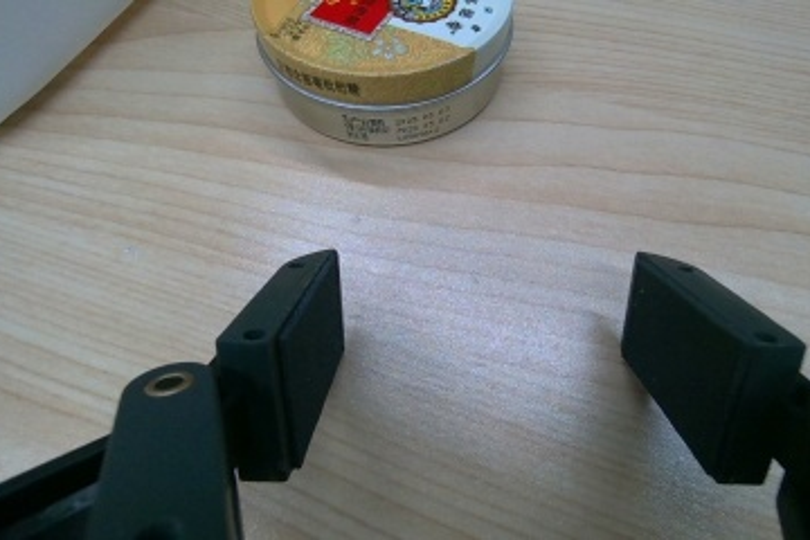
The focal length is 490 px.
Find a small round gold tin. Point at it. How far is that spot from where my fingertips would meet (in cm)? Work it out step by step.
Where the fingertips would meet: at (483, 298), depth: about 11.2 cm
Small round gold tin: at (383, 64), depth: about 11.7 cm
Ahead = object depth - fingertip depth = 11.7 - 11.2 = 0.5 cm
Right of the fingertips: about -2.3 cm
Down from the fingertips: about -5.6 cm
Distance = sqrt(ahead^2 + right^2 + down^2) = sqrt(0.5^2 + (-2.3)^2 + (-5.6)^2) = 6.1 cm
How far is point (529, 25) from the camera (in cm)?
16.1
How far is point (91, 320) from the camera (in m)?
0.11
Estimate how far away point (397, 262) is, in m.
0.12
